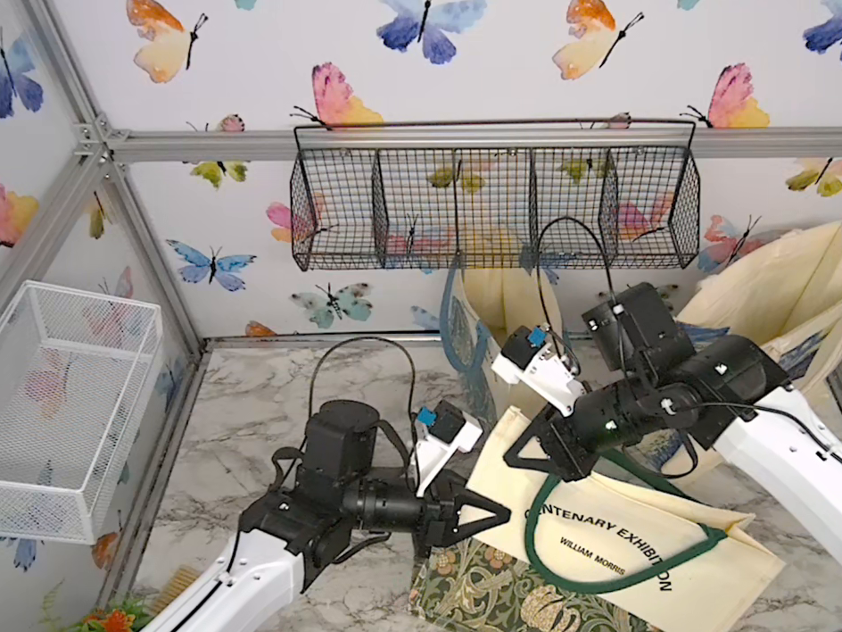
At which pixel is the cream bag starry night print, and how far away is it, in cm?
(806, 283), 107.2 cm
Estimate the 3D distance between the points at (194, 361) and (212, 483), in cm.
30.7
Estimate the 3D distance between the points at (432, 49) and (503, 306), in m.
0.431
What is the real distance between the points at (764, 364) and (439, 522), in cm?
32.5
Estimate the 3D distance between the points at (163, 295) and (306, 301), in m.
0.236
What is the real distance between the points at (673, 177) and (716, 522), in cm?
51.0
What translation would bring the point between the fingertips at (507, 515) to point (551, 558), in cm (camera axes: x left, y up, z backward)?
-5.0, -5.3, -3.1
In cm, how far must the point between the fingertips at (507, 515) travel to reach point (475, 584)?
8.2
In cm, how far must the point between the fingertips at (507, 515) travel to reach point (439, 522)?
9.5
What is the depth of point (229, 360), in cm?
122.7
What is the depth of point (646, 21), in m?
0.858
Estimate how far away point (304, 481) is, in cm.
62.8
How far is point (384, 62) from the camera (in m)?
0.891
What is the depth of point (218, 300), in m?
1.182
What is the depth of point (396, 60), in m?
0.890
